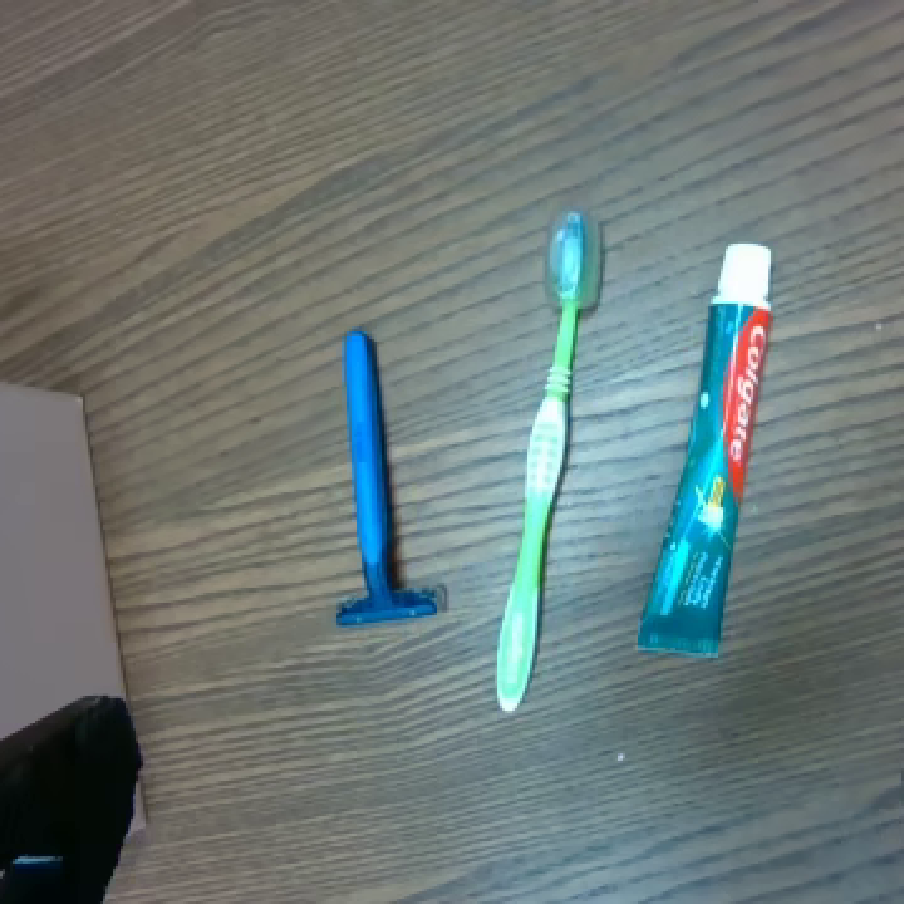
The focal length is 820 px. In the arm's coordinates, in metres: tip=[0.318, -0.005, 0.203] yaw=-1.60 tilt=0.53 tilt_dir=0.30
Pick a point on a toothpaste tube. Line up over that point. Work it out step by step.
Toothpaste tube: at (681, 624)
Going straight down, the gripper lands at: (618, 580)
Gap right in the image ≈ 0.023 m
Gap up in the image ≈ -0.013 m
Image right, in the arm's axes = (cos(yaw), sin(yaw)) = (cos(-1.60), sin(-1.60)) = (-0.029, -1.000)
Image up, in the arm's axes = (-sin(yaw), cos(yaw)) = (1.000, -0.029)
Move = gap right × image right + gap up × image up = 0.023 × (-0.029, -1.000) + (-0.013) × (1.000, -0.029) = (-0.014, -0.023) m
New position = tip + move = (0.318, -0.005) + (-0.014, -0.023) = (0.304, -0.028) m
Distance to move = √((-0.014)² + (-0.023)²) = 0.027 m
Already lined up (within 0.02 m)? 0.027 ≥ 0.02, so no
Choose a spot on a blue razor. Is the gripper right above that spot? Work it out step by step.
Blue razor: at (392, 603)
Going straight down, the gripper lands at: (618, 580)
Gap right in the image ≈ -0.086 m
Gap up in the image ≈ -0.011 m
Image right, in the arm's axes = (cos(yaw), sin(yaw)) = (cos(-1.60), sin(-1.60)) = (-0.029, -1.000)
Image up, in the arm's axes = (-sin(yaw), cos(yaw)) = (1.000, -0.029)
Move = gap right × image right + gap up × image up = -0.086 × (-0.029, -1.000) + (-0.011) × (1.000, -0.029) = (-0.009, 0.086) m
New position = tip + move = (0.318, -0.005) + (-0.009, 0.086) = (0.309, 0.081) m
Distance to move = √((-0.009)² + 0.086²) = 0.086 m
Lined up (within 0.02 m)? 0.086 ≥ 0.02, so no
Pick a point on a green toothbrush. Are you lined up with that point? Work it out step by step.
Green toothbrush: at (576, 237)
Going straight down, the gripper lands at: (618, 580)
Gap right in the image ≈ -0.015 m
Gap up in the image ≈ 0.127 m
Image right, in the arm's axes = (cos(yaw), sin(yaw)) = (cos(-1.60), sin(-1.60)) = (-0.029, -1.000)
Image up, in the arm's axes = (-sin(yaw), cos(yaw)) = (1.000, -0.029)
Move = gap right × image right + gap up × image up = -0.015 × (-0.029, -1.000) + 0.127 × (1.000, -0.029) = (0.127, 0.011) m
New position = tip + move = (0.318, -0.005) + (0.127, 0.011) = (0.445, 0.006) m
Distance to move = √(0.127² + 0.011²) = 0.127 m
Lined up (within 0.02 m)? 0.127 ≥ 0.02, so no
